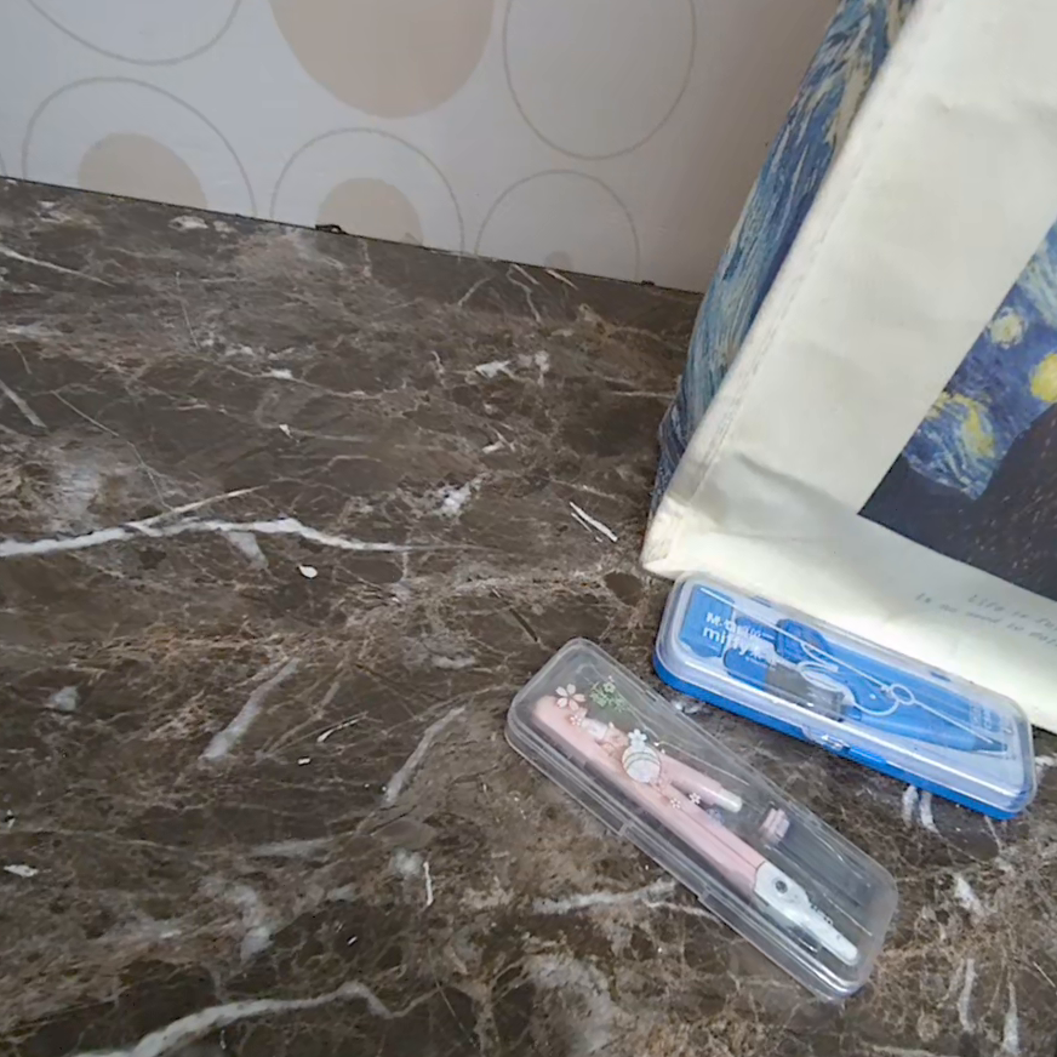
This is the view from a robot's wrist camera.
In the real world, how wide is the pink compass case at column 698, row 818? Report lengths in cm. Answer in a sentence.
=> Side to side, the width of the pink compass case at column 698, row 818 is about 4.5 centimetres.
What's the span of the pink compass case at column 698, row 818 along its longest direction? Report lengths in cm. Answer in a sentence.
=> Measured end to end, the pink compass case at column 698, row 818 is approximately 13.9 centimetres.
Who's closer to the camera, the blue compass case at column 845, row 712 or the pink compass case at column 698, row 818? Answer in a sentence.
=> Between the blue compass case at column 845, row 712 and the pink compass case at column 698, row 818, the lens is nearest to the pink compass case.
